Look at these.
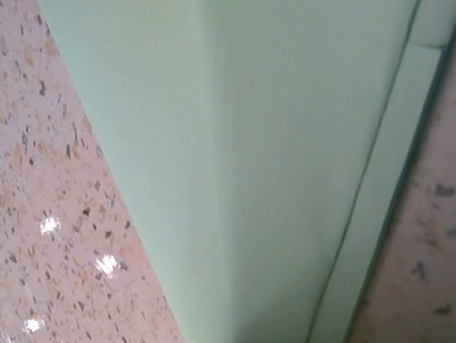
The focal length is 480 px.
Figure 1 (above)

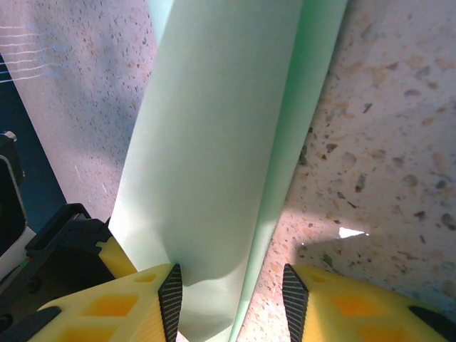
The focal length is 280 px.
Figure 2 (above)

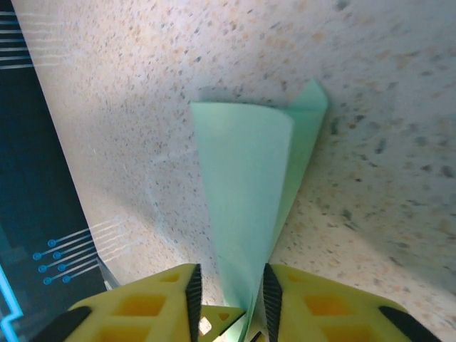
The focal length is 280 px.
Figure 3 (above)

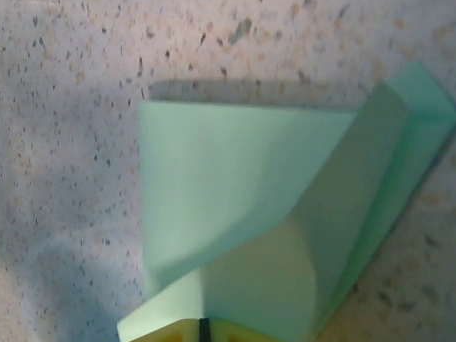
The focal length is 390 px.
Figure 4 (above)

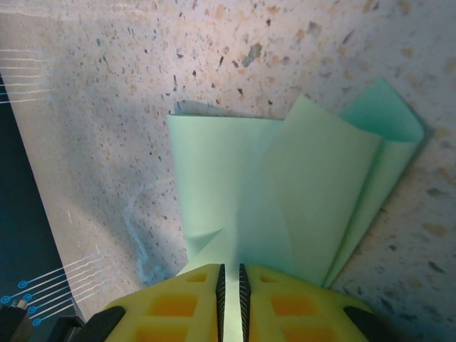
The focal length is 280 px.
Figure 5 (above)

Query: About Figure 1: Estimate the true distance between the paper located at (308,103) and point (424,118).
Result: 0.7 inches
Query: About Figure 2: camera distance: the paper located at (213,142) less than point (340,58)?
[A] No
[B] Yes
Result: A
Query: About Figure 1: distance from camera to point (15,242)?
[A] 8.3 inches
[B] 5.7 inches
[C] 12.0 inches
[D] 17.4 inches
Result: B
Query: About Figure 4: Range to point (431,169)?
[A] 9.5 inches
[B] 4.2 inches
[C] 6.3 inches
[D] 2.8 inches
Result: D
